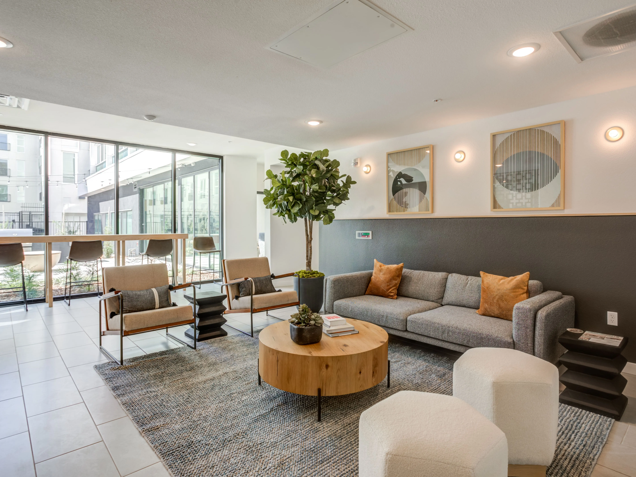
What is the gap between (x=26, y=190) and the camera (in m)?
5.61

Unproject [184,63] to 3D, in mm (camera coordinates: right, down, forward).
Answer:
(-990, -1296, 2679)

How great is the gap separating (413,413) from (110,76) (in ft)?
10.6

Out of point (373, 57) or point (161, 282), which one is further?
point (161, 282)

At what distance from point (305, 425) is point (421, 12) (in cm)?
257

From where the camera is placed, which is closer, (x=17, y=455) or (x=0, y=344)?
(x=17, y=455)

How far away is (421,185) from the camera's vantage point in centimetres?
457

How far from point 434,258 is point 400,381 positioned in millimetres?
1934

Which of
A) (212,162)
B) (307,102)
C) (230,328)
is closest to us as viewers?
(307,102)

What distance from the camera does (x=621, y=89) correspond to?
306 cm

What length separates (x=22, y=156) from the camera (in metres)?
5.61

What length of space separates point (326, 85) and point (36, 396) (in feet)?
10.8

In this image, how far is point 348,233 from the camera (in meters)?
5.55

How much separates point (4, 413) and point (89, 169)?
4854 mm

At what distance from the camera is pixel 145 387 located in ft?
9.24

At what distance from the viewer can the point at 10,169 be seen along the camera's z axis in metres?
5.49

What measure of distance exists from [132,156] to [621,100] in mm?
7192

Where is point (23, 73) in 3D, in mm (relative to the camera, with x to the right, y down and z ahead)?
(-2312, -1296, 2859)

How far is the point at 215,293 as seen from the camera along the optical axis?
4.11 metres

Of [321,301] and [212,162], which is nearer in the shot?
[321,301]

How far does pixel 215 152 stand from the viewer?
7.73 meters

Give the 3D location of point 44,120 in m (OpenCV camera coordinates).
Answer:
(-3.89, -1.68, 5.18)

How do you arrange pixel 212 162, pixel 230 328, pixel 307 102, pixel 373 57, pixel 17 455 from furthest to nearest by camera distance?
pixel 212 162 > pixel 230 328 > pixel 307 102 > pixel 373 57 > pixel 17 455
